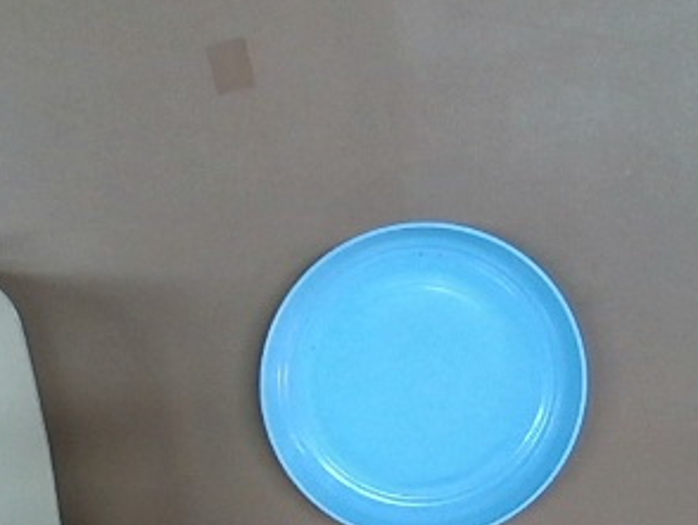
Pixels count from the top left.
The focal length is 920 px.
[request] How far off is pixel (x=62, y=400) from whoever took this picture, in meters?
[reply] 0.580m
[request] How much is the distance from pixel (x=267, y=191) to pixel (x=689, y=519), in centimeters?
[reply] 34.4cm
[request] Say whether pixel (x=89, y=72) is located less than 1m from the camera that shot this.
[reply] yes
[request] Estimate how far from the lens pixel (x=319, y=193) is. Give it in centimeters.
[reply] 57.6cm
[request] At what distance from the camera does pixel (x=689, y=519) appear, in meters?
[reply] 0.587m
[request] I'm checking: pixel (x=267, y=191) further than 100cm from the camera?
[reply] no
